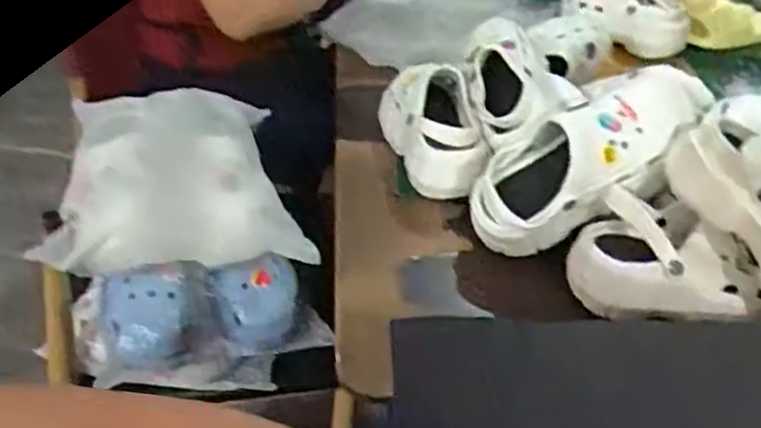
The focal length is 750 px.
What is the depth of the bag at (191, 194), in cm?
91.5
